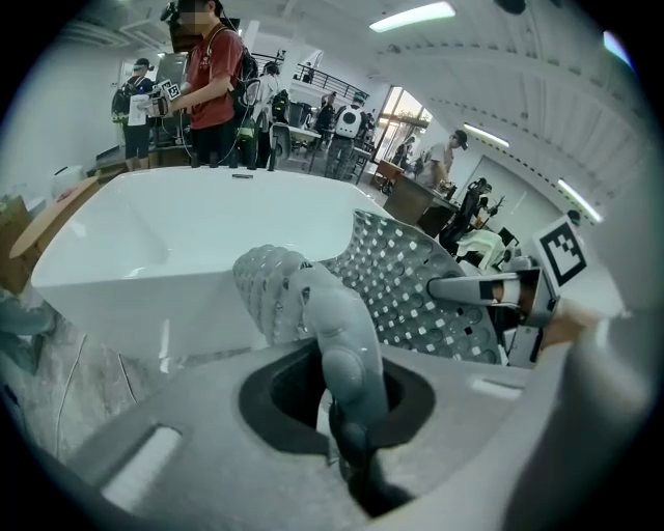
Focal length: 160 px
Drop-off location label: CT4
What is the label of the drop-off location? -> The drop-off location is labelled CT4.
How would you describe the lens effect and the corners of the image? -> Fisheye distortion with dark corners.
Next, the distance between point (221, 179) and the tub at (197, 223). I need it in feet. Digits only. -> 0.9
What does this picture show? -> A wide-angle view from a gripper shows a grey bumpy mat being held at a white tub, with people working in a bright indoor space behind it.
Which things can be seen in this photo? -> A white bathtub, a grey bumpy mat, a gripper, a black-and-white square marker, cardboard, and several people in a large room are in view.
quick check: the tub at (197, 223) or point (430, 220) closer to cam? -> tub at (197, 223)
